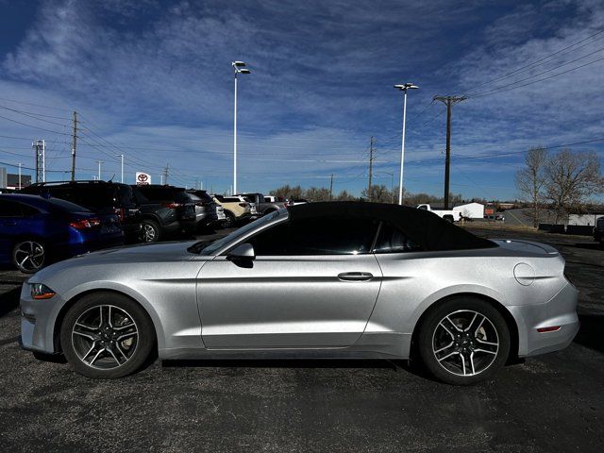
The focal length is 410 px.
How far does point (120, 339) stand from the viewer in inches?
131

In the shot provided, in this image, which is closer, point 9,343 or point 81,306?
point 81,306

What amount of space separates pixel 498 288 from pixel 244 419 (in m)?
2.18

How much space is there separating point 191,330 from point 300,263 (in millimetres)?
1008

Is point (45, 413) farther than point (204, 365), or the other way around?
point (204, 365)

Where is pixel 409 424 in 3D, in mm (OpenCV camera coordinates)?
(722, 1333, 2795)

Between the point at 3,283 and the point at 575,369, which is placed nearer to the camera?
the point at 575,369

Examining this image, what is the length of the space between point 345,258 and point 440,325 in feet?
3.04

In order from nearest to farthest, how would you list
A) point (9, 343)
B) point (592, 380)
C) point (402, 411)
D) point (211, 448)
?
point (211, 448), point (402, 411), point (592, 380), point (9, 343)

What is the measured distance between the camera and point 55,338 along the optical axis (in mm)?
3332

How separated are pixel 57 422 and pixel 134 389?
0.56 metres

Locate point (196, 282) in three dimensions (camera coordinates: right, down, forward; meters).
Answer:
(-0.83, 0.44, 3.28)

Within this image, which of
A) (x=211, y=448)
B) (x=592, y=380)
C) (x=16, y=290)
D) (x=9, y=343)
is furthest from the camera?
(x=16, y=290)

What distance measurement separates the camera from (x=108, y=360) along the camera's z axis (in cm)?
339

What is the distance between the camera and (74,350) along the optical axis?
3326mm

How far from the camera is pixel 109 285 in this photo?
3.27 meters

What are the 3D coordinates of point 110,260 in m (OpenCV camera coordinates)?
(-1.60, 0.28, 3.47)

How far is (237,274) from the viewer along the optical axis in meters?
3.28

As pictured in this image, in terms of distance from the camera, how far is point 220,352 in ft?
10.7

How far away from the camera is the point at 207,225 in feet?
46.8

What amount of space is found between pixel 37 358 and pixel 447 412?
11.6 feet

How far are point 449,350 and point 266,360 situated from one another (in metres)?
1.61

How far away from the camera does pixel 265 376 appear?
3518 millimetres
